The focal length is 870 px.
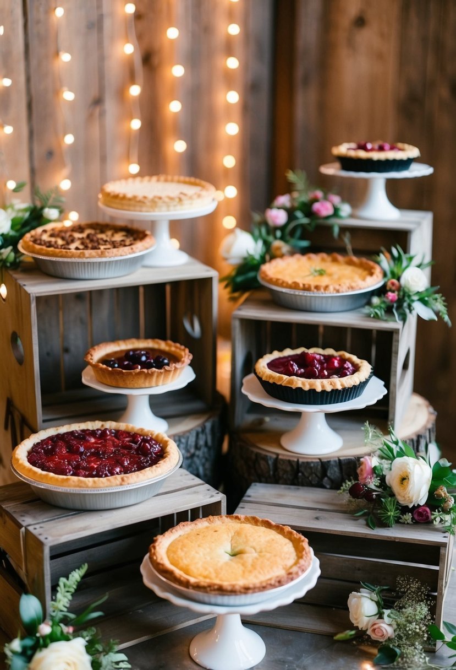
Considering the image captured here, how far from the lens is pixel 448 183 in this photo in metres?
3.42

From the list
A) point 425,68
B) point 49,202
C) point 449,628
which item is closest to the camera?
point 449,628

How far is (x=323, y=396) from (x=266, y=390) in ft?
0.59

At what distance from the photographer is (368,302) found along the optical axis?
274 centimetres

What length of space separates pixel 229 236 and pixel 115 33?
32.7 inches

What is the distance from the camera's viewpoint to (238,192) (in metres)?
3.71

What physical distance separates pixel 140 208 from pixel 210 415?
68cm

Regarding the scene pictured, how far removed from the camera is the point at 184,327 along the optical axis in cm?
295

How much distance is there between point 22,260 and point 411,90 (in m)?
1.68

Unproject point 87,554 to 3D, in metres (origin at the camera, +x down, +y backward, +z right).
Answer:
(0.61, -2.44, -0.39)

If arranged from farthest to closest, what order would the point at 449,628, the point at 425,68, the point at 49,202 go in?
the point at 425,68
the point at 49,202
the point at 449,628

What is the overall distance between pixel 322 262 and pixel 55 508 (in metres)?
1.19

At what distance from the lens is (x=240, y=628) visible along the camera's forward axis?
2.06 meters

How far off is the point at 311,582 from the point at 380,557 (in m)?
0.52

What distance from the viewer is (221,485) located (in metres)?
3.01

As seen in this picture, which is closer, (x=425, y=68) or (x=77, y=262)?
(x=77, y=262)

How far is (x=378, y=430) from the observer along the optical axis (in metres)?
2.66

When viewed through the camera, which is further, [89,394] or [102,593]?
[89,394]

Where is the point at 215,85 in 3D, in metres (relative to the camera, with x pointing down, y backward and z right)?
(-1.00, -3.48, -0.05)

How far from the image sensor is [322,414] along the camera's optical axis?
8.34 ft

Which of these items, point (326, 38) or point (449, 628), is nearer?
point (449, 628)

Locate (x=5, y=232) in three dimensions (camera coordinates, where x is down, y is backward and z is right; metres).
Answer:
(-0.31, -2.64, -0.67)

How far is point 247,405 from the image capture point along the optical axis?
2.87m
